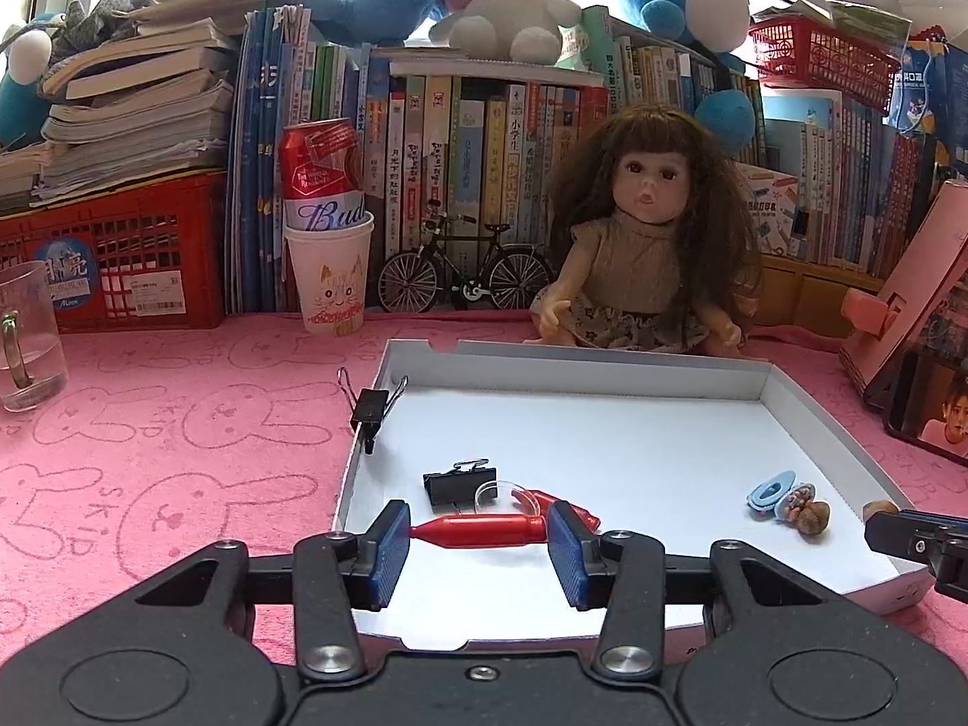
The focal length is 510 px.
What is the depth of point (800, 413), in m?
0.32
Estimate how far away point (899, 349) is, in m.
0.34
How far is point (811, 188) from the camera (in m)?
0.47
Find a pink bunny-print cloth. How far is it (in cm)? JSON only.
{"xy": [113, 493], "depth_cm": 22.0}
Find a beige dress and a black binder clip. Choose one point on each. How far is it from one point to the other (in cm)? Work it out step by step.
Beige dress: pixel (649, 235), depth ≈ 39.7 cm
Black binder clip: pixel (460, 484), depth ≈ 23.8 cm
Gap across the image ≈ 23.1 cm
Depth gap = 39.7 - 23.8 = 15.9 cm
Distance = √(gap across the image² + depth gap²) = √(23.1² + 15.9²) = 28.0 cm
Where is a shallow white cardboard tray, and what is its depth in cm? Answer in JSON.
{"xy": [581, 364], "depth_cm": 34.9}
